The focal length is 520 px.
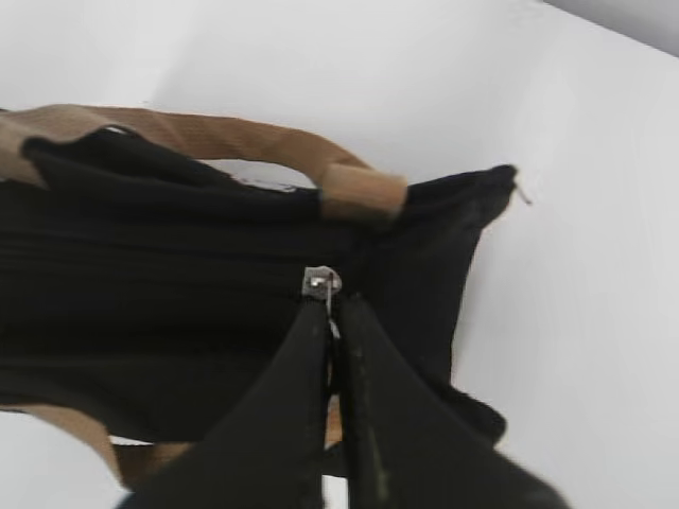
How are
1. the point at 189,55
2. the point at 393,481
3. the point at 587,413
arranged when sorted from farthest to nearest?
the point at 189,55 → the point at 587,413 → the point at 393,481

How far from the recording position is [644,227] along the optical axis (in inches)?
12.37

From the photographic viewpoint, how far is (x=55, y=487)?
1.127ft

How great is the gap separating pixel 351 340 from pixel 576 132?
28.2 centimetres

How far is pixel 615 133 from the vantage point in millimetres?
322

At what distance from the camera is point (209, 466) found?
62mm

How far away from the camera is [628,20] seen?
326 mm

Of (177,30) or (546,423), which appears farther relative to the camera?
(177,30)

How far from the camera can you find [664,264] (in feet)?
1.019

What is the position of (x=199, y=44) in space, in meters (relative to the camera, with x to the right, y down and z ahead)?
(-0.097, -0.131, 0.360)

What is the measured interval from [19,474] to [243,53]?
12.52 inches

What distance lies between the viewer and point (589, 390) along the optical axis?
30.7cm

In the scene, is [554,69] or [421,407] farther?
[554,69]

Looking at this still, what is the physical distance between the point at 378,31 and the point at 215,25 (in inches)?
4.39

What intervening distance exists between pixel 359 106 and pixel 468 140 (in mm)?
74

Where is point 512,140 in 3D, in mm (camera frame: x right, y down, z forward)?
(108, -60, 329)

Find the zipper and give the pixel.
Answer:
[321, 281]

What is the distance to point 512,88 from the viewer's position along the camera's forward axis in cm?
33.2
